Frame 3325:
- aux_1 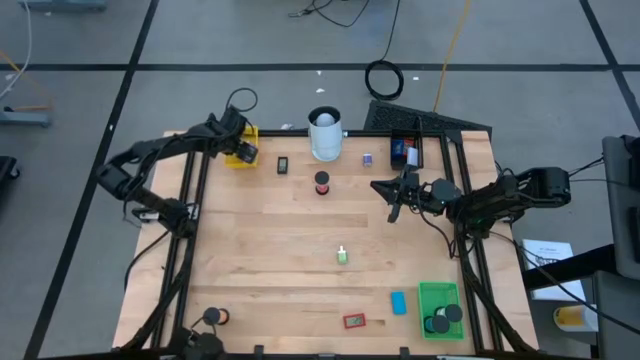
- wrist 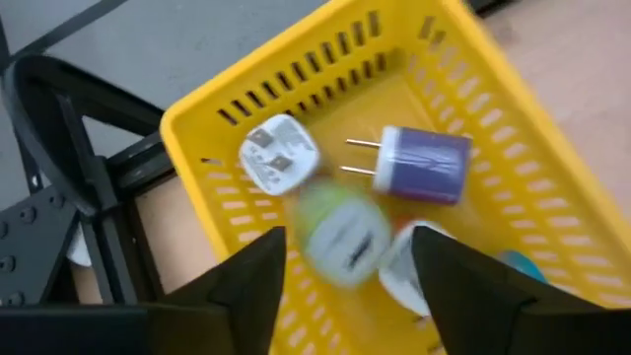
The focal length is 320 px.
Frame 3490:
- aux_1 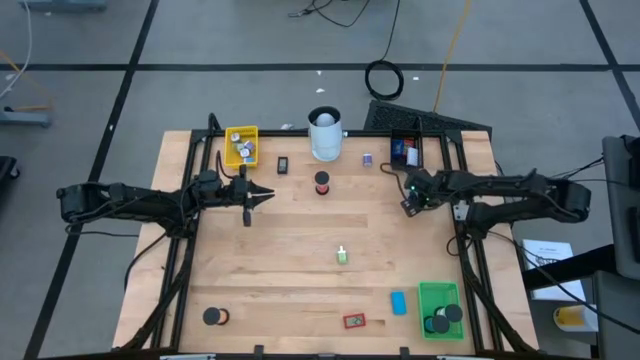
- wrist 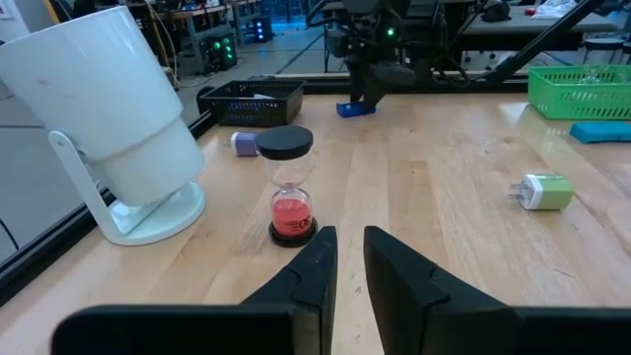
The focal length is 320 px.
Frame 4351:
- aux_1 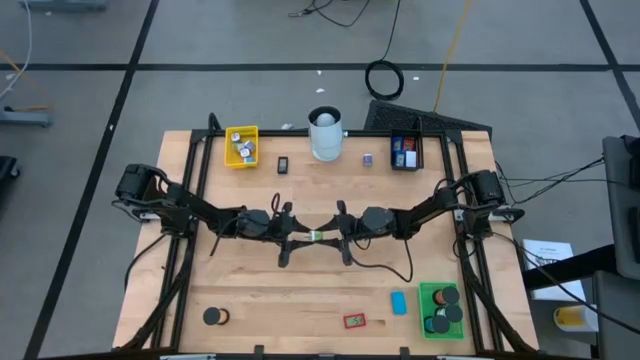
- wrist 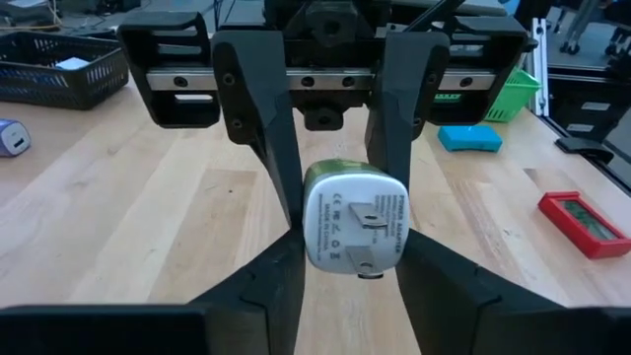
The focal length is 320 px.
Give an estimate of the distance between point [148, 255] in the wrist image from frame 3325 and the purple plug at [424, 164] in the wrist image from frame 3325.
14.6 centimeters
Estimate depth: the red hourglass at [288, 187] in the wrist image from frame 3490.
26.5 centimeters
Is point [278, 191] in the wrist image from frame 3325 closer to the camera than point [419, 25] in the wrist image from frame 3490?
yes
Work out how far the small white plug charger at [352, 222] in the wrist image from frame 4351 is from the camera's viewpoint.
9.1 centimeters
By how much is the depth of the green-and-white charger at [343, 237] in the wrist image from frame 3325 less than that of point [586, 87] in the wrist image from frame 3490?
33.3 centimeters
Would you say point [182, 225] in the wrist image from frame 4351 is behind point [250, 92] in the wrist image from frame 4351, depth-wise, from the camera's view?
yes
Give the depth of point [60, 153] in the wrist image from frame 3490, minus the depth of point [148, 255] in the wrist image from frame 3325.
7.4 centimeters
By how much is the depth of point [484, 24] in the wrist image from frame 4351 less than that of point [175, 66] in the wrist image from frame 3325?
70.7 centimeters
